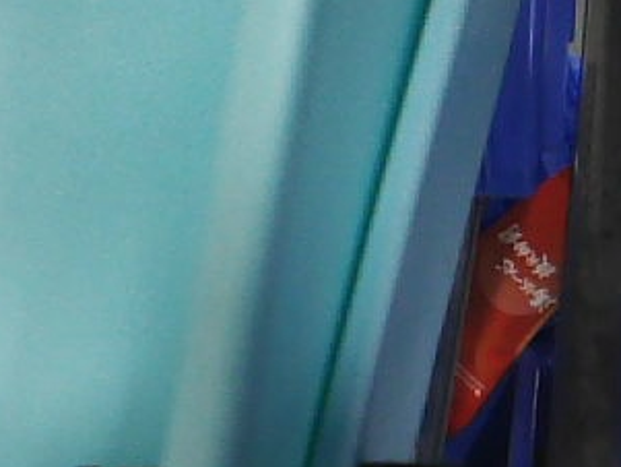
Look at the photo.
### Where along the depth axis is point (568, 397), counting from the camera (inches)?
14.6 in or so.

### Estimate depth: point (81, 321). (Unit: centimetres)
Roughly 19.2 cm.

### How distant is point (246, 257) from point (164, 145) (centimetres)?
It's about 11.7 cm.

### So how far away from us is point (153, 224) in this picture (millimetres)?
Maybe 191 mm.

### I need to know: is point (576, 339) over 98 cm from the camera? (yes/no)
no

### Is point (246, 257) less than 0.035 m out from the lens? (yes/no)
no

